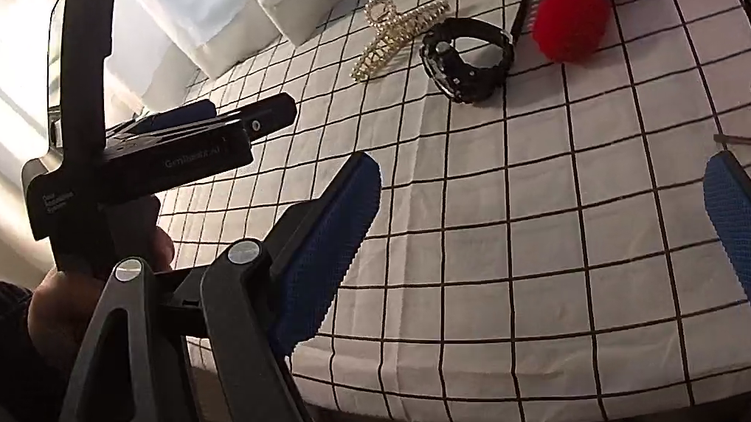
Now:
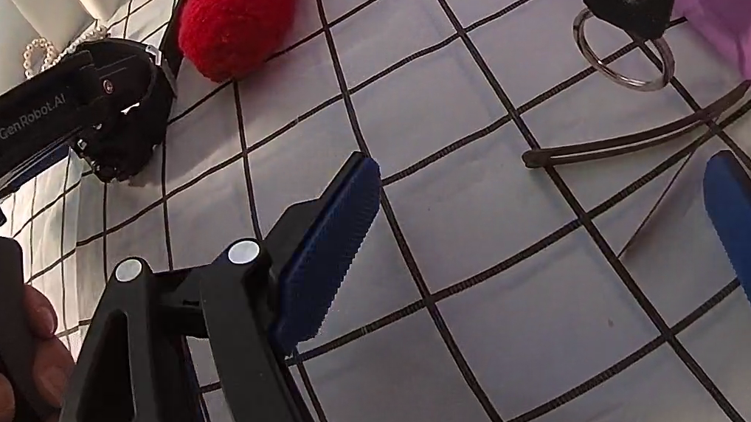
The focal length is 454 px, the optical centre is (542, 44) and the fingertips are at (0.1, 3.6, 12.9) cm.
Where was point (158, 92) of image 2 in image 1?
[507, 58]
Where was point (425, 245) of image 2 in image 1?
[660, 164]
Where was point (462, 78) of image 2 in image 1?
[694, 90]
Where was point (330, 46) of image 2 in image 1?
[625, 55]
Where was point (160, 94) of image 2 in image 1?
[507, 59]
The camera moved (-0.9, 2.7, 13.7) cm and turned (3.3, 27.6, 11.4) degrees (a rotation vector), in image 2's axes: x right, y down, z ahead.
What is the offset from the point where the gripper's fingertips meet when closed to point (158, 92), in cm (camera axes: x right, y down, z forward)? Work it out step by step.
Match in image 1: (507, 58)
Lens distortion: too large to triangulate
Depth by eye: about 13.9 cm
Right of the camera: about -16.1 cm
Down from the camera: about 2.0 cm
Offset = (right, down, depth) - fingertips = (-16.1, 2.0, 13.9) - (0.1, 3.6, 12.9) = (-16.2, -1.6, 1.0) cm
Between the fingers? no
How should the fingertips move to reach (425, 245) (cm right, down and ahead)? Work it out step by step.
Match in image 1: (660, 164)
Lens distortion: too large to triangulate
Depth by eye: about 10.2 cm
Right of the camera: about -2.9 cm
Down from the camera: about 5.0 cm
Offset = (right, down, depth) - fingertips = (-2.9, 5.0, 10.2) - (0.1, 3.6, 12.9) = (-3.0, 1.4, -2.7) cm
Between the fingers? maybe
